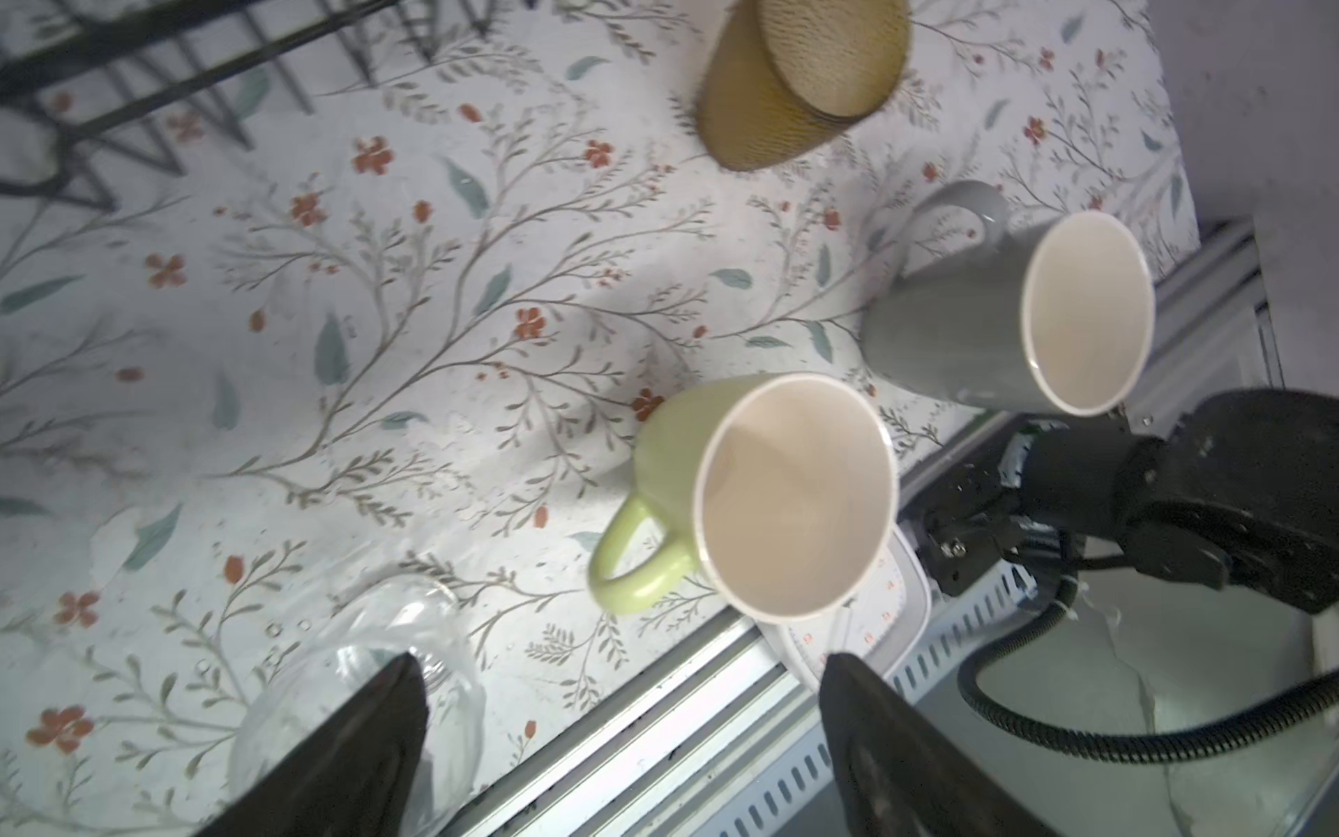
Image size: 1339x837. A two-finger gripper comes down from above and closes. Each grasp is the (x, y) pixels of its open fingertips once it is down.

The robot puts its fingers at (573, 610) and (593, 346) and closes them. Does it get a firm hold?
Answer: No

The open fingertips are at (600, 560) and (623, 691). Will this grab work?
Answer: No

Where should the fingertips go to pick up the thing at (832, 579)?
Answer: [[716, 601], [733, 360]]

